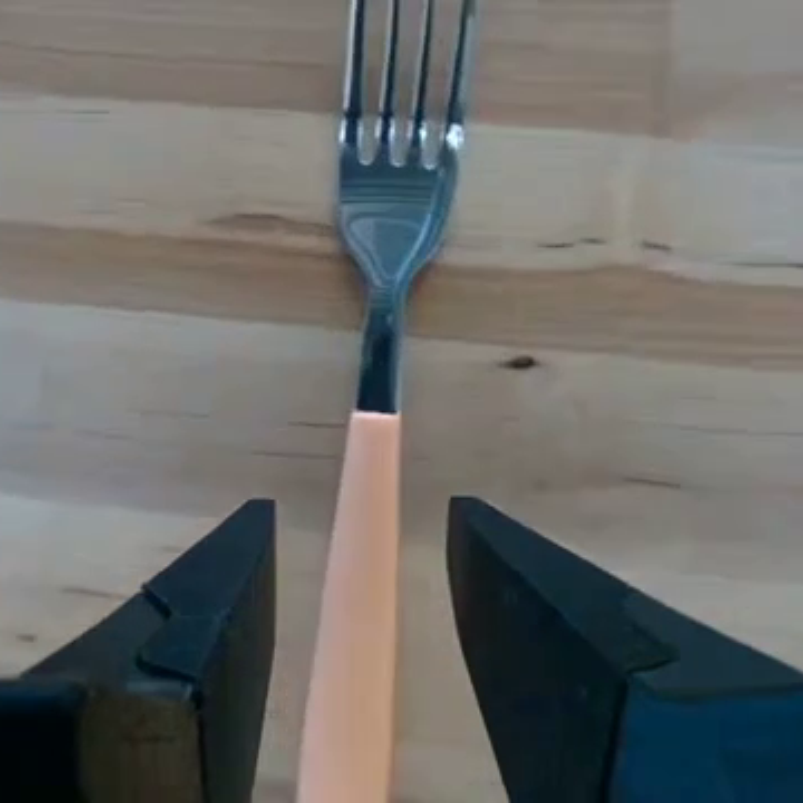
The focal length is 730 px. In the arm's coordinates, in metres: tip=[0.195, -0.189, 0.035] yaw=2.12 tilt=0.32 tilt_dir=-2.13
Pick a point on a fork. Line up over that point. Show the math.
Fork: at (360, 447)
Going straight down, the gripper lands at: (380, 475)
Error right in the picture ≈ -0.004 m
Error up in the picture ≈ 0.006 m
Picture right, in the arm's axes = (cos(yaw), sin(yaw)) = (cos(2.12), sin(2.12)) = (-0.522, 0.853)
Picture up, in the arm's axes = (-sin(yaw), cos(yaw)) = (-0.853, -0.522)
Move = error right * picture right + error up * picture up = -0.004 * (-0.522, 0.853) + 0.006 * (-0.853, -0.522) = (-0.003, -0.007) m
Target = tip + move = (0.195, -0.189) + (-0.003, -0.007) = (0.192, -0.196) m
Distance to move = sqrt((-0.003)^2 + (-0.007)^2) = 0.008 m
Lined up already (within 0.02 m)? 0.008 < 0.02, so yes
